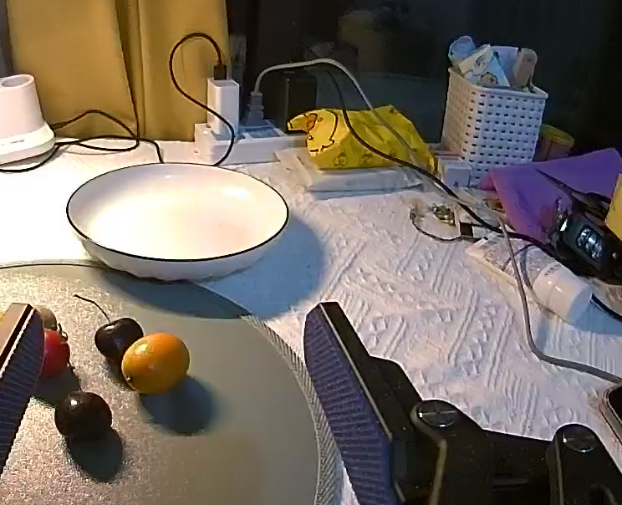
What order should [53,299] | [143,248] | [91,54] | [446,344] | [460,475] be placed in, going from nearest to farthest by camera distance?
[460,475] → [53,299] → [446,344] → [143,248] → [91,54]

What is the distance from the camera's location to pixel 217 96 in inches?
21.33

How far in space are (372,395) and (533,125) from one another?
535 millimetres

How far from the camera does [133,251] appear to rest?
37.8 centimetres

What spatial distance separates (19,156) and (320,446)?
1.444 ft

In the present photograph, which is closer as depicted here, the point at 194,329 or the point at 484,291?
the point at 194,329

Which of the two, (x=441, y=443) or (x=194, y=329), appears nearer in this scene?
(x=441, y=443)

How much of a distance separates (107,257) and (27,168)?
0.237 meters

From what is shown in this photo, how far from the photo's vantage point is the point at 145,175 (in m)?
0.456

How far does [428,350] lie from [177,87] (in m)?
0.406

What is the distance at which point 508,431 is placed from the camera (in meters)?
0.282

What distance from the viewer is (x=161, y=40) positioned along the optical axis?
529 mm

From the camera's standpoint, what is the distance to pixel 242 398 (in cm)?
28.0

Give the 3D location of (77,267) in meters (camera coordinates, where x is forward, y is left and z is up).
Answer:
(0.353, 0.171, -0.014)

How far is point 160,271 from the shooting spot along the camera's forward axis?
0.335 m

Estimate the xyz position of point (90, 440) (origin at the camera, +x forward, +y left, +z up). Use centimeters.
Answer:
(23.1, 10.4, -9.9)

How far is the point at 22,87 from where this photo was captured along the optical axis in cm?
48.8

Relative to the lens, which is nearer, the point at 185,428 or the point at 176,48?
the point at 185,428

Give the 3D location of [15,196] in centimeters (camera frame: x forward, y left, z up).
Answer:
(42.7, 27.7, 4.8)

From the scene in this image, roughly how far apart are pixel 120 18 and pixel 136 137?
0.150 m

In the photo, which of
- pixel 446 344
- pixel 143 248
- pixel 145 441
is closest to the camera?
pixel 145 441

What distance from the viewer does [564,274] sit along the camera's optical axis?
37.0 cm

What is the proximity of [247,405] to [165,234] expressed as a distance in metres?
0.183
